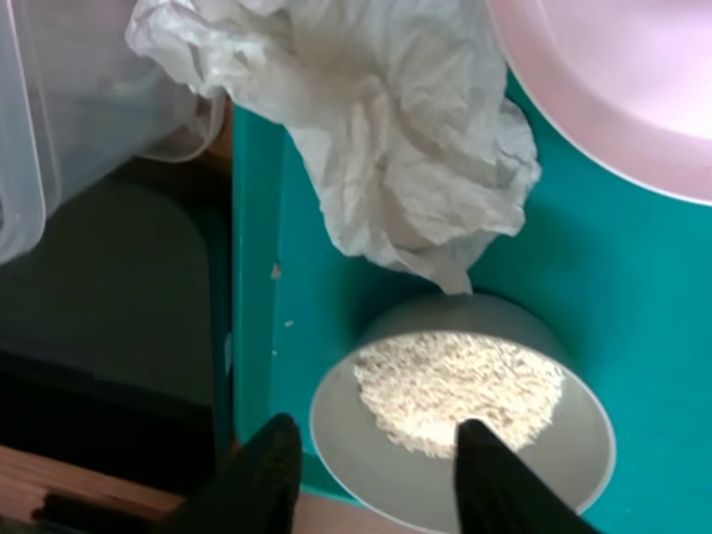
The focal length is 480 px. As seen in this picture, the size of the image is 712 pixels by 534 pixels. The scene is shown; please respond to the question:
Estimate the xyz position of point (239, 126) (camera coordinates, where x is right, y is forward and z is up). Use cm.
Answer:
(-4.3, 18.3, 5.2)

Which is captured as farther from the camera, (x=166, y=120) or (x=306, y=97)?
(x=166, y=120)

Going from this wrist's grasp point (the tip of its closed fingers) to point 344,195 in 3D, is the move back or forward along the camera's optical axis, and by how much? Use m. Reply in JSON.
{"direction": "forward", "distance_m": 0.082}

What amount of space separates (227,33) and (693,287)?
190mm

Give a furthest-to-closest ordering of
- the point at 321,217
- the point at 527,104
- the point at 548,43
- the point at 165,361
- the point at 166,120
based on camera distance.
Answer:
1. the point at 165,361
2. the point at 321,217
3. the point at 166,120
4. the point at 527,104
5. the point at 548,43

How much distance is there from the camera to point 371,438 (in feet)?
0.774

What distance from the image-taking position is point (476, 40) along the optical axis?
0.144m

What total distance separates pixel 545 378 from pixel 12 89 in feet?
0.668

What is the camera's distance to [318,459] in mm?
288

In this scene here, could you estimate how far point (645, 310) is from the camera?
0.630 feet

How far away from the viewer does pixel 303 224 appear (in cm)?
21.2

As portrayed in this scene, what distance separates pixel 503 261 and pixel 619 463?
0.132 metres

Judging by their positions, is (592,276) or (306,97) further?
(592,276)

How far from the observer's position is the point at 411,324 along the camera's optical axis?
18.1cm

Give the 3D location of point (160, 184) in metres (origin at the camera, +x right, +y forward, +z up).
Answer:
(-0.080, 0.201, 0.034)

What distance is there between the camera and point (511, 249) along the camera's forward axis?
19.4 centimetres

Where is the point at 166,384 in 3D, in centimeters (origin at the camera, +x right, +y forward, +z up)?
(-11.2, 29.2, -7.0)

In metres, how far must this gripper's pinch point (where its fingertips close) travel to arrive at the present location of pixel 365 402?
0.141

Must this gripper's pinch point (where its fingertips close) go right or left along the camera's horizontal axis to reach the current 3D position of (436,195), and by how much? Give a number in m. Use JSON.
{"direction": "right", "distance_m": 0.024}

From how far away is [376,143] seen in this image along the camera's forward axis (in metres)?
0.166

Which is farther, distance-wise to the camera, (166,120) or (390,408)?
(390,408)

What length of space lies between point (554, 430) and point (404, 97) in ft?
0.519

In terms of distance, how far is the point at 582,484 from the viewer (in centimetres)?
19.0

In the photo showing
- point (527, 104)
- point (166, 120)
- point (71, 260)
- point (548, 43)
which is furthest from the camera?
point (71, 260)

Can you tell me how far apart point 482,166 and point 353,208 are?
4.9 centimetres

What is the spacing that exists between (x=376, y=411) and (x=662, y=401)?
0.434 ft

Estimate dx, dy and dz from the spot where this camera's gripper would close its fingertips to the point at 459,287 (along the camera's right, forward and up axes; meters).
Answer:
(0.035, 0.087, 0.026)
